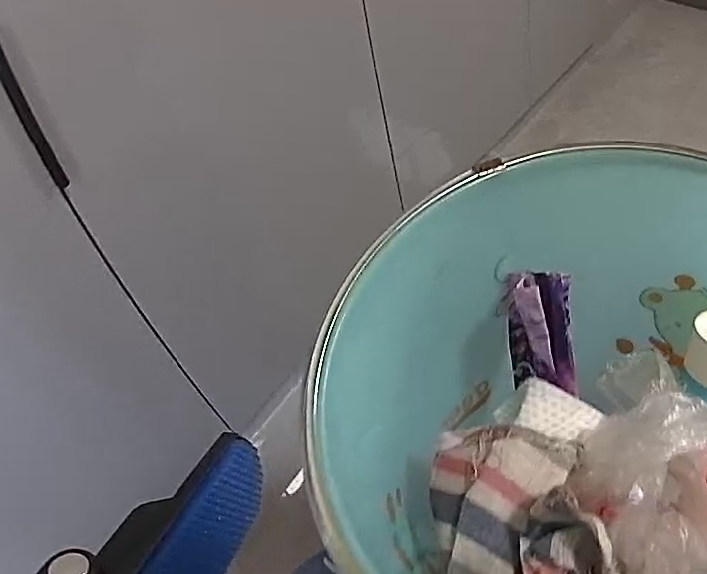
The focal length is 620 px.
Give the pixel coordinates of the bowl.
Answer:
(392, 315)

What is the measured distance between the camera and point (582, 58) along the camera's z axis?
1.310 meters

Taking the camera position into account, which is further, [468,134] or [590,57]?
[590,57]

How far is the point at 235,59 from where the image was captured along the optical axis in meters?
0.560

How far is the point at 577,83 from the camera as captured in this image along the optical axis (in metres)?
1.273

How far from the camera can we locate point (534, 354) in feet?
0.844

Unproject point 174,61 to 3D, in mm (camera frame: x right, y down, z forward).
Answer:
(-167, -194, 507)

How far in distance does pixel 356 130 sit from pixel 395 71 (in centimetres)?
9.6

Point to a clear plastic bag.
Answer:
(677, 503)

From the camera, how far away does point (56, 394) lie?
0.538 metres

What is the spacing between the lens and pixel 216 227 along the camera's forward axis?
0.634 meters

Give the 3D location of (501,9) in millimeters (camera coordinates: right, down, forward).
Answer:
(219, -445, 892)

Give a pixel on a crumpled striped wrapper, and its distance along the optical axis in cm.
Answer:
[511, 532], 21.4 cm

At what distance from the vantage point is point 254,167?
644 millimetres

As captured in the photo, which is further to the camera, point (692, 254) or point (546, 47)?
point (546, 47)

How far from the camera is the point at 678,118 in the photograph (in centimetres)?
114.4

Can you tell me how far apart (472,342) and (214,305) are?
0.436m

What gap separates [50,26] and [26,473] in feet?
1.323

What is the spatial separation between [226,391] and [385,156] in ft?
1.218

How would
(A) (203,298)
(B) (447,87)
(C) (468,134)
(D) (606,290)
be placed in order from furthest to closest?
1. (C) (468,134)
2. (B) (447,87)
3. (A) (203,298)
4. (D) (606,290)

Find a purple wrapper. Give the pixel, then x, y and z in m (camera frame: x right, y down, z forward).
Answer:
[542, 328], at (0.080, 0.018, 0.252)
